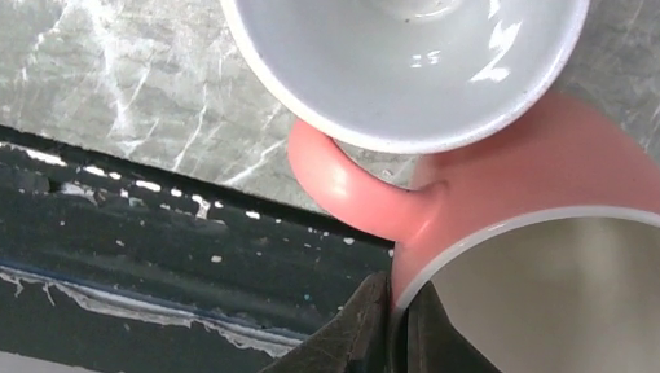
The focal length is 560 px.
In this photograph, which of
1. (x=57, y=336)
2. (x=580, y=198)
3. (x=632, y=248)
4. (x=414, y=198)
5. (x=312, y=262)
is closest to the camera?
(x=580, y=198)

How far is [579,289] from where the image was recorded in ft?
0.553

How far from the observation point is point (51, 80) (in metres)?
0.227

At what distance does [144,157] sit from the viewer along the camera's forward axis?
0.776 feet

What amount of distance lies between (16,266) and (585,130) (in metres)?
0.247

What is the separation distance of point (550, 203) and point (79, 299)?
0.766ft

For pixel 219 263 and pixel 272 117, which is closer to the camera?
pixel 272 117

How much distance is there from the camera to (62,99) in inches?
9.05

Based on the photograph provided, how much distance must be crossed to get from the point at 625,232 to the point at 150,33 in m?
0.173

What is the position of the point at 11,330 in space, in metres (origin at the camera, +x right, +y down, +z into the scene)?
(-0.149, 0.069, 0.288)

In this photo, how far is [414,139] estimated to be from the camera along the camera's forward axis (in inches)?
4.52

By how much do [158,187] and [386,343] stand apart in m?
0.169

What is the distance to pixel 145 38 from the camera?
0.213 m

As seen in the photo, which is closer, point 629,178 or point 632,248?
point 629,178

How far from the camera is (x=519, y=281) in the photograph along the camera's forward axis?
180 mm

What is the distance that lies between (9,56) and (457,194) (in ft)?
0.596

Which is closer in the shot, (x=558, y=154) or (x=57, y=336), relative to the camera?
(x=558, y=154)

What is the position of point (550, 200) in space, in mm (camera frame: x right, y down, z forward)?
(44, 3, 105)

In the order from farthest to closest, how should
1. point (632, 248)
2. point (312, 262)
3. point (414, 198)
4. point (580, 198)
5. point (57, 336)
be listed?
point (57, 336)
point (312, 262)
point (632, 248)
point (414, 198)
point (580, 198)

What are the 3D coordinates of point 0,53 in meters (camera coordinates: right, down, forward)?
(-0.116, -0.047, 0.225)

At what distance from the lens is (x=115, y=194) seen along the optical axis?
246 millimetres

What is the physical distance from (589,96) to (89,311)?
23.6 cm

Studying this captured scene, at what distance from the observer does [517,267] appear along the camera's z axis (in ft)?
0.598
